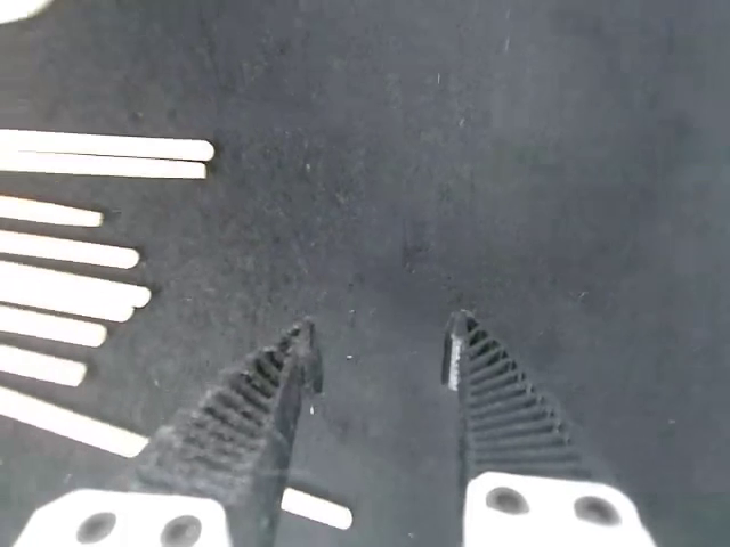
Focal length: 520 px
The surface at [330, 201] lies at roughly 6.6 inches from the camera.
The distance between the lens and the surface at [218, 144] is 6.4 inches.
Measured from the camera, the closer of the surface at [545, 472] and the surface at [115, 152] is the surface at [545, 472].
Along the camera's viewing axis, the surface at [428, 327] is 6.8 inches out.
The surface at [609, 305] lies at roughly 6.9 inches from the camera.
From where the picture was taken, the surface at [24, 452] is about 6.5 inches away.
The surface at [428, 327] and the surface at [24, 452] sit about 5.3 inches from each other.
